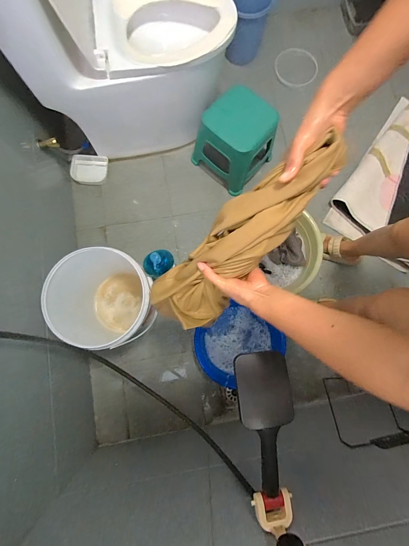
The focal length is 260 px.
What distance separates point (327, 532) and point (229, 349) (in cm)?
59.0

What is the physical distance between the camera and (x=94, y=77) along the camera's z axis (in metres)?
0.78

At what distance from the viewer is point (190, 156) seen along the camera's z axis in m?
1.16

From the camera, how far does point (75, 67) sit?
0.74m

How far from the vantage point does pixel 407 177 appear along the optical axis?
114.1cm

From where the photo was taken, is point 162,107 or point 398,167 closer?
point 162,107

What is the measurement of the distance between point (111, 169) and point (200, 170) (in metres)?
0.39

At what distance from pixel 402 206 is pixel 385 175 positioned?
157 millimetres

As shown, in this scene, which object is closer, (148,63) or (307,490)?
(307,490)

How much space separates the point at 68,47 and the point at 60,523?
1.16 m

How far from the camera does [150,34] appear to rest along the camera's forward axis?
0.93 metres

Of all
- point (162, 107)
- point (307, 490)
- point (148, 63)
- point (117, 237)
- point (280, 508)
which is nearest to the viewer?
point (280, 508)

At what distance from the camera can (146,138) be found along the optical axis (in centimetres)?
108.0

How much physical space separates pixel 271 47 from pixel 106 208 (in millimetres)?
1090

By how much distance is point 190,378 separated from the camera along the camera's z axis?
1059mm

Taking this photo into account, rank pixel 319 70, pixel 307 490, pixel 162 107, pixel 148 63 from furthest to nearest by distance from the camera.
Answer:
pixel 319 70
pixel 162 107
pixel 148 63
pixel 307 490

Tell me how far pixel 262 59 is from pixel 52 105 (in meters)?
1.00

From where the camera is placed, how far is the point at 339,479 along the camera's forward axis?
0.59 m

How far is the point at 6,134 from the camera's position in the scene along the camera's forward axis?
3.008 ft

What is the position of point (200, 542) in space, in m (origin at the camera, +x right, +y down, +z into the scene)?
(-0.007, 0.504, 0.486)

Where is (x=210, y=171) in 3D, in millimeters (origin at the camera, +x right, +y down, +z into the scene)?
(27, -443, 1130)

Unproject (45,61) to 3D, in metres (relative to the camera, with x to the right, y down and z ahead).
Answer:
(-0.426, -0.567, 0.696)
